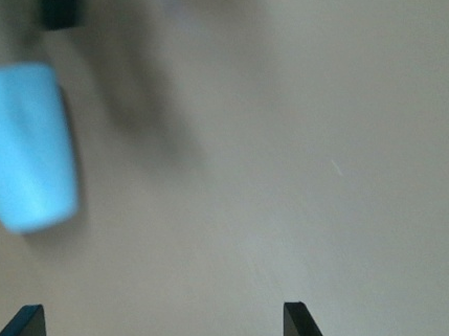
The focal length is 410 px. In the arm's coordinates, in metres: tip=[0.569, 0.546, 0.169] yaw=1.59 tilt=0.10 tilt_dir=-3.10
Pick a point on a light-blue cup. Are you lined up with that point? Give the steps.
Light-blue cup: at (4, 111)
Going straight down, the gripper lands at: (177, 233)
Gap right in the image ≈ -0.104 m
Gap up in the image ≈ 0.092 m
Image right, in the arm's axes = (cos(yaw), sin(yaw)) = (cos(1.59), sin(1.59)) = (-0.019, 1.000)
Image up, in the arm's axes = (-sin(yaw), cos(yaw)) = (-1.000, -0.019)
Move = gap right * image right + gap up * image up = -0.104 * (-0.019, 1.000) + 0.092 * (-1.000, -0.019) = (-0.090, -0.106) m
New position = tip + move = (0.569, 0.546) + (-0.090, -0.106) = (0.479, 0.440) m
Distance to move = sqrt((-0.090)^2 + (-0.106)^2) = 0.139 m
Lined up (within 0.02 m)? 0.139 >= 0.02, so no
